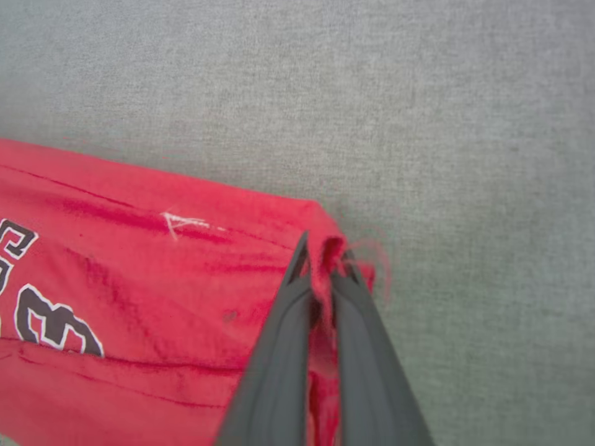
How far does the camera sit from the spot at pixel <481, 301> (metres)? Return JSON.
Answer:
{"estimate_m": 0.124}
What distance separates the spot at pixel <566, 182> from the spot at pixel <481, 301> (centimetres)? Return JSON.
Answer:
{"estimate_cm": 6.4}
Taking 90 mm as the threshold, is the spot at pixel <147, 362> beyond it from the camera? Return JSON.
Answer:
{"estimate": true}
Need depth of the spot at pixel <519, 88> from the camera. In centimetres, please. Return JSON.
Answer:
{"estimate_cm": 13.1}
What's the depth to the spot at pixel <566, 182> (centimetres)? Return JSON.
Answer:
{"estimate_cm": 11.9}
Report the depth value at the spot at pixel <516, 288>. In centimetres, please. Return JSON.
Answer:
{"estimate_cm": 12.0}
